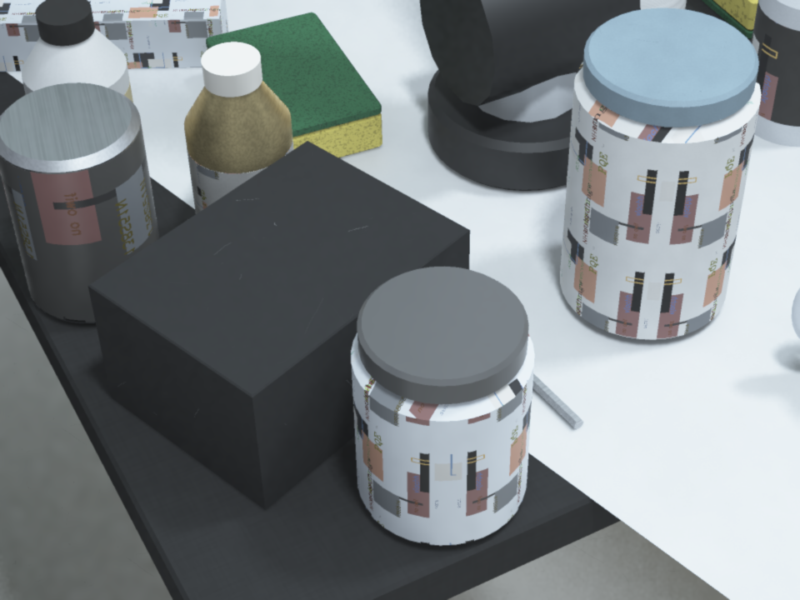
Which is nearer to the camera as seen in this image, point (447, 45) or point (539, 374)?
point (539, 374)

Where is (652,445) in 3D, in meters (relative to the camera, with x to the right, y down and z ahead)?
(0.124, 0.071, 0.757)

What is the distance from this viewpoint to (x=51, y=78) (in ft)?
2.732

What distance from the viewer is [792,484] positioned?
0.737 metres

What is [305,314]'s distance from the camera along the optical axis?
0.714m

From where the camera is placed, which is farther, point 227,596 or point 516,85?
point 516,85

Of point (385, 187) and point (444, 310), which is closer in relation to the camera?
point (444, 310)

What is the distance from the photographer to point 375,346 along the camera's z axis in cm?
65.5

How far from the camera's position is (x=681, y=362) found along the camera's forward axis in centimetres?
79.8

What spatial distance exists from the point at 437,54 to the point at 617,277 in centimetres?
19.7

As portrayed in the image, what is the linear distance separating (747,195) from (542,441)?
0.755 feet

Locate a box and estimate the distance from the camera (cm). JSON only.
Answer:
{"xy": [262, 315], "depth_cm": 71.4}

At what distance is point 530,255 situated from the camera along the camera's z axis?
0.861m

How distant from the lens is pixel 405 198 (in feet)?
2.542

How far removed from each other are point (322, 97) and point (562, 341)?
22.3cm

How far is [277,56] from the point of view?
0.954 m

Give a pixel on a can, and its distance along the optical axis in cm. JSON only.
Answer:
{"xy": [75, 191], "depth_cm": 76.0}

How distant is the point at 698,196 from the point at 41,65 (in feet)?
1.178

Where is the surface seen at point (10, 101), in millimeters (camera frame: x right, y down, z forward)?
(-247, -126, 977)
